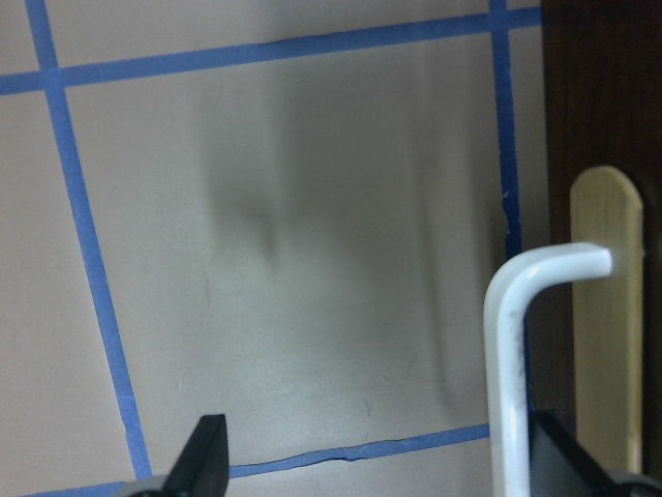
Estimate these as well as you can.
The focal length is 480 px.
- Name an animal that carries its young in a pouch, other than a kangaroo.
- A wombat carries its young in a pouch.
- How much distance separates the camera from the metal handle at (512,353)? (Unit: inches)
- 6.9 inches
- I'd like to know the distance between the spot at (30,447) and the metal handle at (512,353). (Unit: inches)
- 12.0 inches
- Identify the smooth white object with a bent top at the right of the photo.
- It looks like a handle.
- The spot at (474,30) is how far from the camera? (Unit: inches)
- 10.6 inches
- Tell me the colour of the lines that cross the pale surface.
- The lines are blue.
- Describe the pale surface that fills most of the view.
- A pale surface marked with a grid
